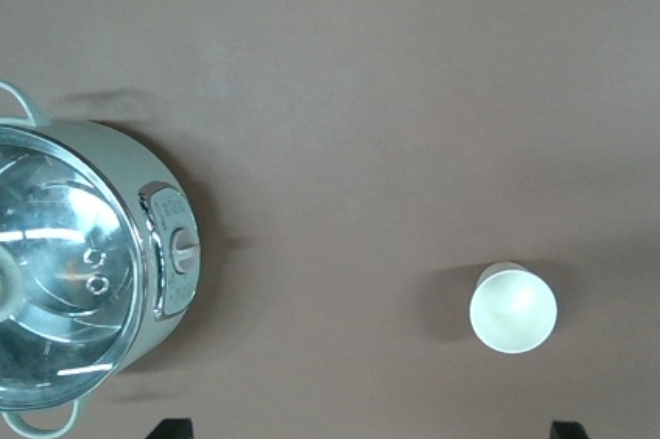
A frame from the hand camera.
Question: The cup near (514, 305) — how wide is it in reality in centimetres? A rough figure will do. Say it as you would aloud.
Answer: eight centimetres

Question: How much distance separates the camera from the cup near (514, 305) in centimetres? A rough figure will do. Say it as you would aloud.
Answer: fifty-five centimetres

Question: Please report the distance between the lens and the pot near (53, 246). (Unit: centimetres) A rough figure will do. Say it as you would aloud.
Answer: fifty-six centimetres

